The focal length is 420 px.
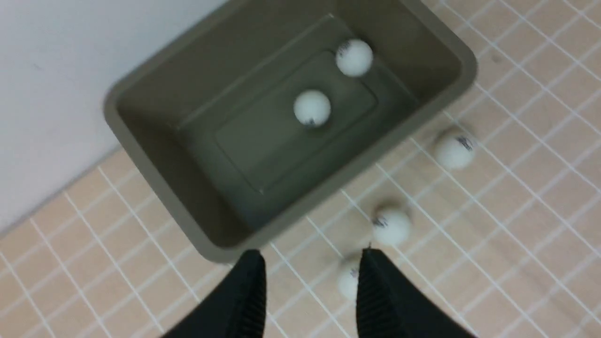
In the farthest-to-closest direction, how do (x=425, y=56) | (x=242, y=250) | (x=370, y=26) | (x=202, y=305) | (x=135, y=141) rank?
(x=370, y=26) > (x=425, y=56) > (x=135, y=141) > (x=242, y=250) > (x=202, y=305)

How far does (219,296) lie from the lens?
8.8 cm

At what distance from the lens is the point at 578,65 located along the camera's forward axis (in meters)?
0.467

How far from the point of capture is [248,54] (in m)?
0.478

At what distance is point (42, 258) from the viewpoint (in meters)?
0.472

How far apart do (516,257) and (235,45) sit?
364 mm

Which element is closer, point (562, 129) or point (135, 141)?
point (135, 141)

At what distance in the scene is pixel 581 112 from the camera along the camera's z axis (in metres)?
0.455

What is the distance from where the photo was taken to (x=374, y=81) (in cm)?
48.4

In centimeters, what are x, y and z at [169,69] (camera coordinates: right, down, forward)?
(-13.2, -10.4, 42.0)

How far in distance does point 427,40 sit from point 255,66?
0.197m

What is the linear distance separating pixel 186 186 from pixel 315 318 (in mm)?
186

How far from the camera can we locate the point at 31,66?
334 millimetres

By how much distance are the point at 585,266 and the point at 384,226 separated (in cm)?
20.5

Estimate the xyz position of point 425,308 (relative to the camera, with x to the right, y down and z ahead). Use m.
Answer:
(0.024, 0.027, 0.085)

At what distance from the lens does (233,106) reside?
492 mm

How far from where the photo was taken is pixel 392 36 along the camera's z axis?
45.7 cm

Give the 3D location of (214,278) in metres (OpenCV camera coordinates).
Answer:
(-0.094, 0.111, 0.451)

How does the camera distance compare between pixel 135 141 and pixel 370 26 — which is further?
pixel 370 26

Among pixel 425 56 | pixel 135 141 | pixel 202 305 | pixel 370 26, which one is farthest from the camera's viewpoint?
pixel 370 26

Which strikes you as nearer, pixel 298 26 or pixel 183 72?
pixel 183 72

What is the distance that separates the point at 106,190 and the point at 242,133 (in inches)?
6.58

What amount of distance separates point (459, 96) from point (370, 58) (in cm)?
12.5
